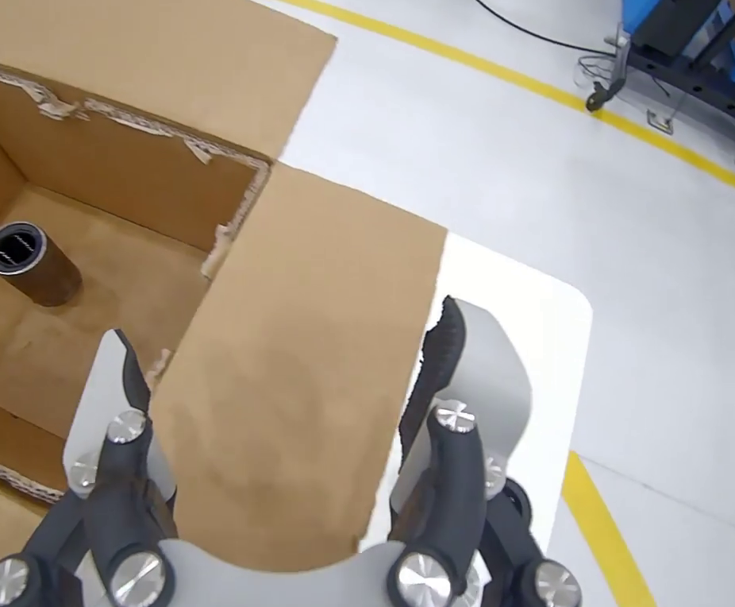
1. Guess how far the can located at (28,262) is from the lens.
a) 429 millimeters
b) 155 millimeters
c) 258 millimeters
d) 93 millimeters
c)
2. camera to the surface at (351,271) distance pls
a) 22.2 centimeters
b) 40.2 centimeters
a)
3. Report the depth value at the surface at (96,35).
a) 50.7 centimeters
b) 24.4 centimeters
b)
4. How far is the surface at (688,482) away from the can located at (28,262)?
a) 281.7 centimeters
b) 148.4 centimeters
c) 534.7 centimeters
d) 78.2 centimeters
b)
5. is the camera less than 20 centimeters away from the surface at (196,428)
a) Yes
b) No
a)
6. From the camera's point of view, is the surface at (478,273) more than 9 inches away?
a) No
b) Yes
b)
